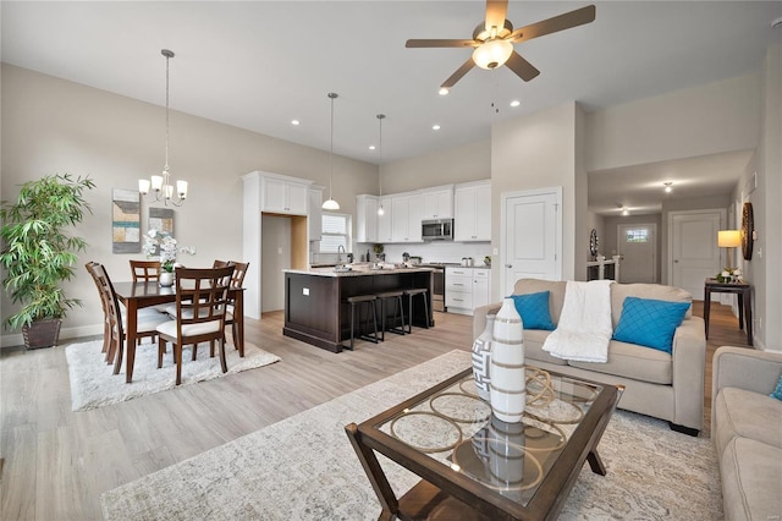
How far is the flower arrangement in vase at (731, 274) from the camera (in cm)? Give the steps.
Endpoints: (716, 277), (742, 274)
Real size ≈ 35.7 cm
Size in the image = √((742 - 716)² + (277 - 274)²) = 26 px
Focal length ≈ 330 px
Depth = focal length · real size / size in the image = 330 · 35.7 / 26 = 453.1 cm
